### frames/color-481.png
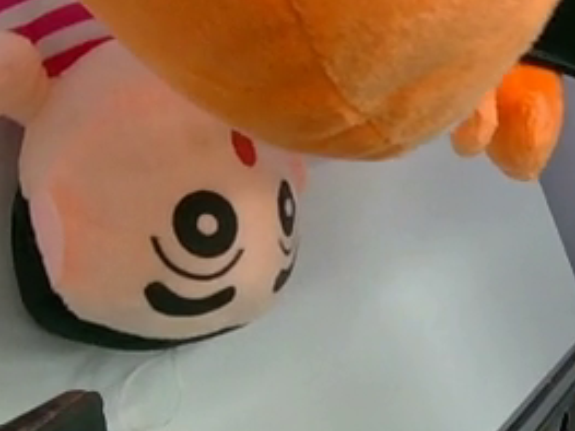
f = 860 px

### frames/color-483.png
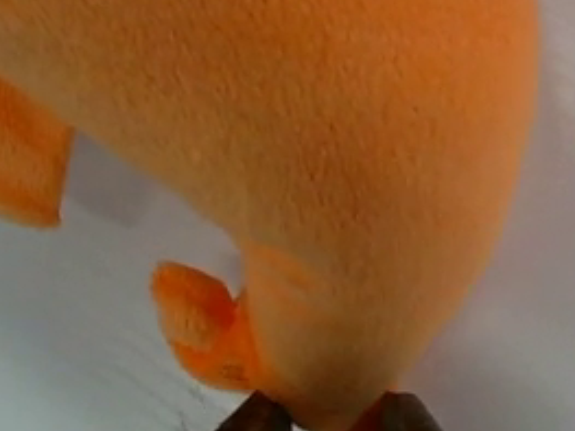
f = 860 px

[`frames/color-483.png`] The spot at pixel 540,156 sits 146 mm from the camera.
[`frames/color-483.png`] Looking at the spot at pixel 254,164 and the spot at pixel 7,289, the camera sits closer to the spot at pixel 254,164.
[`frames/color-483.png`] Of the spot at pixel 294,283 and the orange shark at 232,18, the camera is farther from the spot at pixel 294,283.
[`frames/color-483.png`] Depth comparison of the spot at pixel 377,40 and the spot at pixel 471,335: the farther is the spot at pixel 471,335.
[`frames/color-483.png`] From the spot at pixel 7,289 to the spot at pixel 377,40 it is 110 mm.
